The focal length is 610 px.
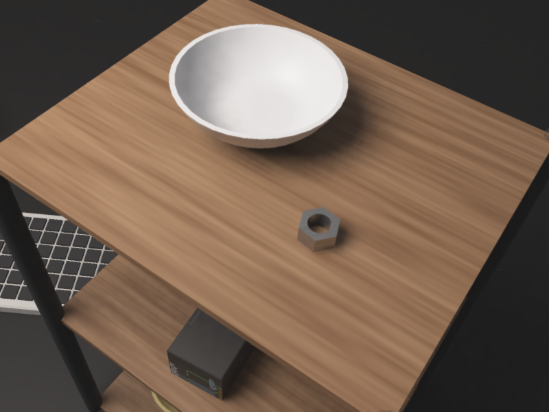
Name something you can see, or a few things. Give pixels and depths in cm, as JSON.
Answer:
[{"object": "nut", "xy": [319, 220], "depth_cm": 31.4}, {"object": "bowl", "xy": [258, 84], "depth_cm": 38.2}]

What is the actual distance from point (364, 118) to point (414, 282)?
0.118m

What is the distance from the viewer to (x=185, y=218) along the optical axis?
31.7 cm

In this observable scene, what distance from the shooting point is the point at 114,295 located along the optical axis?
48.6 centimetres

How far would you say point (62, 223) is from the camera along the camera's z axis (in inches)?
28.92

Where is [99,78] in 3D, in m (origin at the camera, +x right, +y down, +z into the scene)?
(-0.110, -0.080, 0.384)

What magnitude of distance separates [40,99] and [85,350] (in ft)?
1.377

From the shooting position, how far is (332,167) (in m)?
0.345

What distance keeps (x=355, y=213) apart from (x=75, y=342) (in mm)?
296

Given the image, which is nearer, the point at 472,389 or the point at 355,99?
the point at 355,99

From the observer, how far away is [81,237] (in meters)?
0.720

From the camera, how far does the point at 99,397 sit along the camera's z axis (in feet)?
1.949

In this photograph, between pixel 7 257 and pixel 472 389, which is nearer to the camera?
pixel 472 389

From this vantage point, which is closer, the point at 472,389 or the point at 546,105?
the point at 472,389

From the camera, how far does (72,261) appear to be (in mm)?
702

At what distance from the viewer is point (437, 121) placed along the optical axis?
374mm

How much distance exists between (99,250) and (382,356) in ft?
1.651

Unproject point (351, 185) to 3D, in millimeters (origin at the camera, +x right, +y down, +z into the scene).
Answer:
(42, -12, 337)
